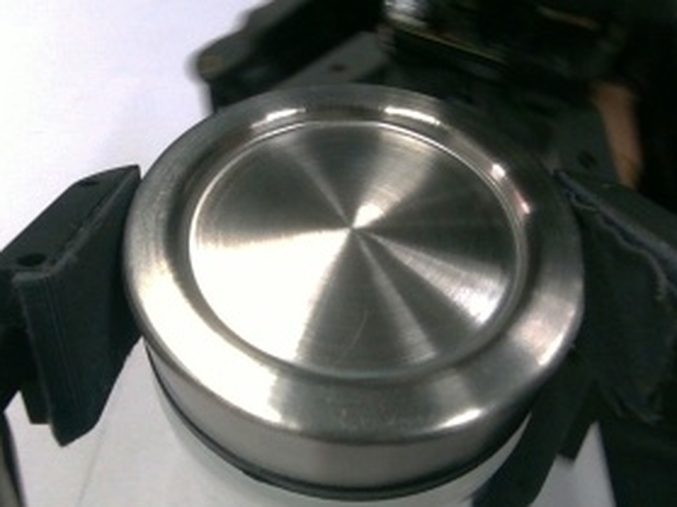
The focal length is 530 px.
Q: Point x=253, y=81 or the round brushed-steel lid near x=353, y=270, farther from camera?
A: point x=253, y=81
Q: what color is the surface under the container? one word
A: White
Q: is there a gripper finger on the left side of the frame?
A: Yes, there's a dark gripper finger on the left.
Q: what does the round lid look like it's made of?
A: It looks like brushed metal, probably stainless steel.
